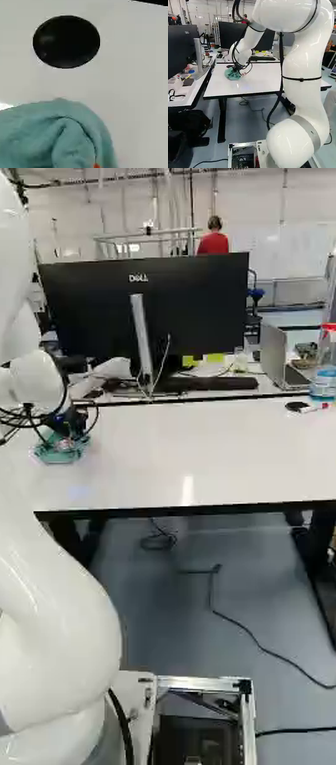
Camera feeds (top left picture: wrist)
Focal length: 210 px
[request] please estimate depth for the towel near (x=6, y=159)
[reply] Approximately 18.1cm.
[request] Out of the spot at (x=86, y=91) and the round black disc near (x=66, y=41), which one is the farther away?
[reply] the round black disc near (x=66, y=41)
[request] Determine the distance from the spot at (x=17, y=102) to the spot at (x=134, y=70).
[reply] Close to 15.1cm.
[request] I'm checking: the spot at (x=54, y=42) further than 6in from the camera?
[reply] yes
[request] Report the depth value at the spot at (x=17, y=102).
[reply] It's roughly 24.8cm from the lens.
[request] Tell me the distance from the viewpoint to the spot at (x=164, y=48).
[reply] The spot at (x=164, y=48) sits about 29.6cm away.
